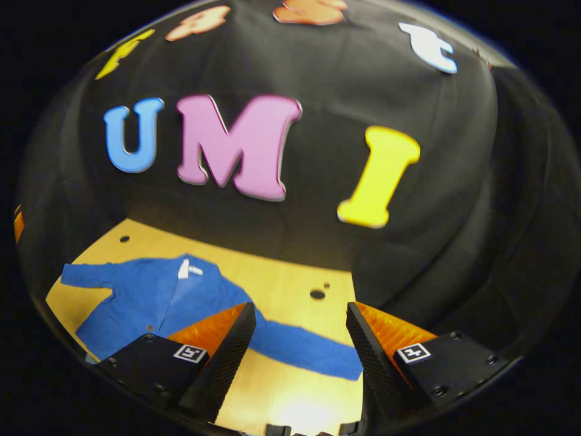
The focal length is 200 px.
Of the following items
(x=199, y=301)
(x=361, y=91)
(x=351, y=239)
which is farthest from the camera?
(x=351, y=239)

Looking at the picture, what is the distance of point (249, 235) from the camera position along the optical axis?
0.637m

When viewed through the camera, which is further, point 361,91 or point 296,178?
point 296,178

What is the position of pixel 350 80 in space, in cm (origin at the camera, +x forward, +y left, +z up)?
(32.3, -13.3, 36.0)

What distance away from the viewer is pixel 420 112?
0.333 m

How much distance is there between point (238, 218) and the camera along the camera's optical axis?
23.65 inches

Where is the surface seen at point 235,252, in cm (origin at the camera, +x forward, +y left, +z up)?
(70.2, 21.0, -14.8)

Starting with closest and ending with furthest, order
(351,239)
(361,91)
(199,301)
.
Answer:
(361,91), (199,301), (351,239)

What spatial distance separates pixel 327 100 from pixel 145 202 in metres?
0.756

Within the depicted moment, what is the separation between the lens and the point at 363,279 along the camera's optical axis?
2.248 feet

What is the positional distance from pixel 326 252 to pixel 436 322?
678 millimetres

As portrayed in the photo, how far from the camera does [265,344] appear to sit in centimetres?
38.4

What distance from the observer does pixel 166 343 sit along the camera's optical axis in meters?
0.063

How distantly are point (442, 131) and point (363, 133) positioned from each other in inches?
9.19

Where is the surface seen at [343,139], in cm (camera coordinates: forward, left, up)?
(41.6, -12.5, 21.2)

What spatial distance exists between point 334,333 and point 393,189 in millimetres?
480

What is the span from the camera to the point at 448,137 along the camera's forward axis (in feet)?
1.141

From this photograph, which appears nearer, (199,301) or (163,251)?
(199,301)

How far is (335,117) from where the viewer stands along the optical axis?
1.270ft

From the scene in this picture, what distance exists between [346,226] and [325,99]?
1.313 feet

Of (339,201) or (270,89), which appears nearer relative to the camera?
(270,89)

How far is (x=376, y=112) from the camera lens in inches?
14.24

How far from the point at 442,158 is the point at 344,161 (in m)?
0.290
